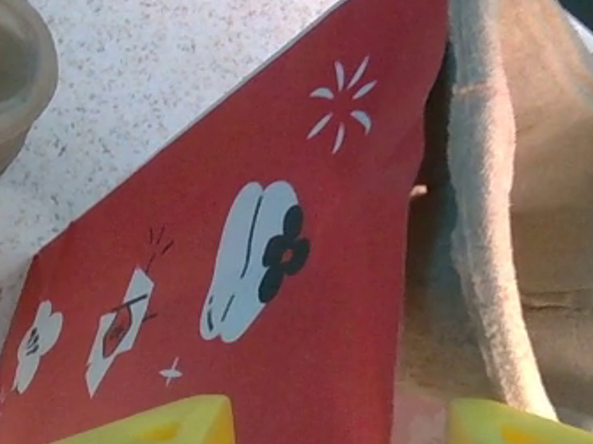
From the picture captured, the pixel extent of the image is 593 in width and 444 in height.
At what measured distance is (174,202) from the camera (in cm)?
18.2

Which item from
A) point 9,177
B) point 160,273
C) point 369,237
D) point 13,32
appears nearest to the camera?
point 369,237

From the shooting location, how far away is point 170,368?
148 mm

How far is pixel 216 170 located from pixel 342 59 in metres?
0.047

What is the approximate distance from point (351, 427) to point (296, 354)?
1.9 centimetres

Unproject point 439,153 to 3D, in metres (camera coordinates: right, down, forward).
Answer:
(0.022, -0.011, 0.106)

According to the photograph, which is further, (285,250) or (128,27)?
(128,27)

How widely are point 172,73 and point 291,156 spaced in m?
0.291

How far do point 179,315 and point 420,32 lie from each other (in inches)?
3.18

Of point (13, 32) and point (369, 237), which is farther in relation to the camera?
point (13, 32)

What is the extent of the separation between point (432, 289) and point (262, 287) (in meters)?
0.036

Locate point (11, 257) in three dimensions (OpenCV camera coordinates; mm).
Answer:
(-132, 16, 328)

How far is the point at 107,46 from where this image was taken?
0.388 metres

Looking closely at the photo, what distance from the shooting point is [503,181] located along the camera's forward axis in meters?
0.100

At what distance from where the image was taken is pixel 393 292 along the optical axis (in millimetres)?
98

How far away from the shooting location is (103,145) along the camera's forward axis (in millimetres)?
370

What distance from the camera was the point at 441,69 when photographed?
0.107m

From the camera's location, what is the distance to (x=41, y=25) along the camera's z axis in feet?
0.866

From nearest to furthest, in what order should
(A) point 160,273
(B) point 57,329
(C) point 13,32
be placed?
(A) point 160,273 → (B) point 57,329 → (C) point 13,32

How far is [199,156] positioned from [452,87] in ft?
0.291

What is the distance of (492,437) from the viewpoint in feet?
0.253

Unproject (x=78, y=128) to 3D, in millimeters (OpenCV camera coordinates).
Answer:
(-114, -50, 365)
